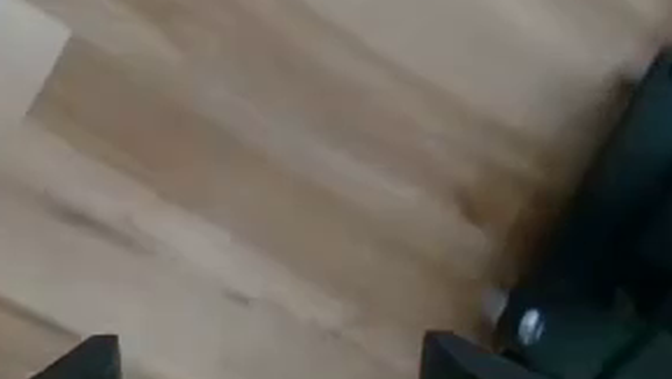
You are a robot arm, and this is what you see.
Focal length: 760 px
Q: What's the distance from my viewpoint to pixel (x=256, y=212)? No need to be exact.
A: About 27 centimeters.
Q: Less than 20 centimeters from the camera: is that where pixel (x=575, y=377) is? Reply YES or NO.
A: NO.
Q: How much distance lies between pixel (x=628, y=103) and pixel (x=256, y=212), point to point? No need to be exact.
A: About 14 centimeters.
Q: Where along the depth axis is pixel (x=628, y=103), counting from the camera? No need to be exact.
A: About 30 centimeters.
